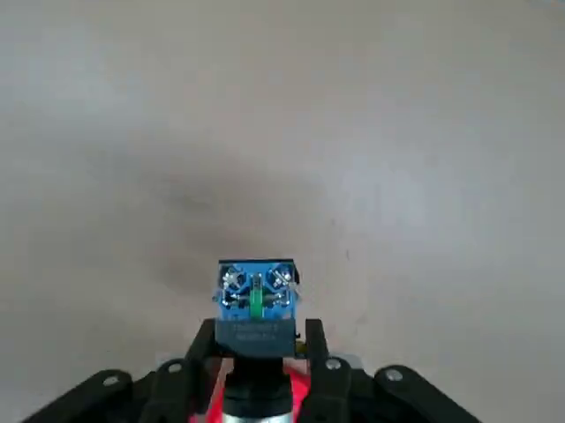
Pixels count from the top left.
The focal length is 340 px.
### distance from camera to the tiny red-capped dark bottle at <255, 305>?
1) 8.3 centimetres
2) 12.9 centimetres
2)

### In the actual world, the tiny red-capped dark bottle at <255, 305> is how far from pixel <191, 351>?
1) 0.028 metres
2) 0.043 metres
1)

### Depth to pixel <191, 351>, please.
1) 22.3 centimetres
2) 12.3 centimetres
2)

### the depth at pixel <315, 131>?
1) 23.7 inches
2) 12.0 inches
2)

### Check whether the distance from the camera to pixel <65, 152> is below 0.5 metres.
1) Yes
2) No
1)

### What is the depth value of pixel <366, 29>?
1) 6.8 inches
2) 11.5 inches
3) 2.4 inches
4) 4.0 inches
2)

